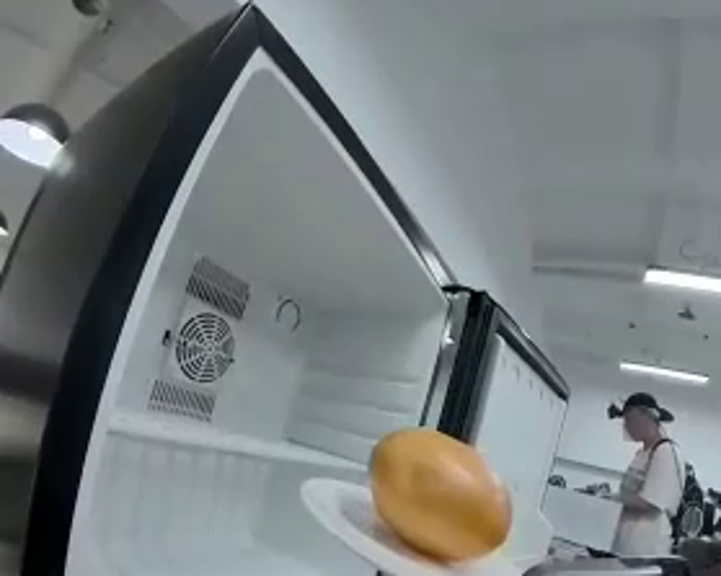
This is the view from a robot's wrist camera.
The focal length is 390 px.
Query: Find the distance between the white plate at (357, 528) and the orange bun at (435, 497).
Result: That's roughly 4.4 cm.
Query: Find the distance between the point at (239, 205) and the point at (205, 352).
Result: That's roughly 17.1 cm.
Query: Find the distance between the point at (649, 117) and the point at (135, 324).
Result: That's roughly 302.0 cm.
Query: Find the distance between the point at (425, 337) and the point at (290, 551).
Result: That's roughly 35.2 cm.
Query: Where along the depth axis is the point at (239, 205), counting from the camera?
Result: Roughly 38.5 cm.
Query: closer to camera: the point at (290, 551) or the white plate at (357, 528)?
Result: I'd say the white plate at (357, 528).
